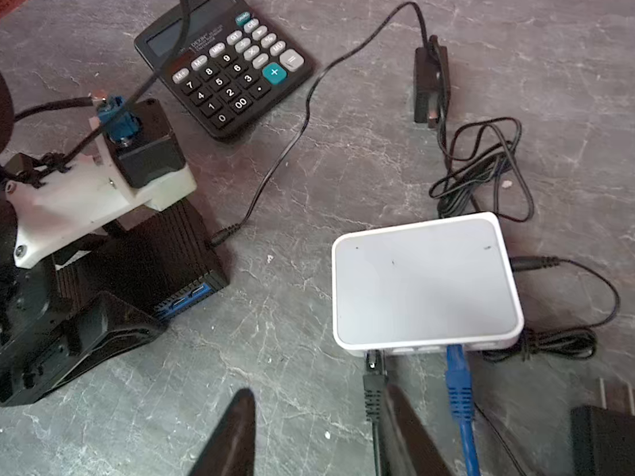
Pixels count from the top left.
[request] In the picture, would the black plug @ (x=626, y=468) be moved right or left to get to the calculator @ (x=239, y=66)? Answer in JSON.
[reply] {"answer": "left"}
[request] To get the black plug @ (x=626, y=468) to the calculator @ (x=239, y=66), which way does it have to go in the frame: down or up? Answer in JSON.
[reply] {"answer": "up"}
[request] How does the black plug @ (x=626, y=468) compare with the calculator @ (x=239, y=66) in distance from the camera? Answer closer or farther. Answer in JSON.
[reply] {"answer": "closer"}
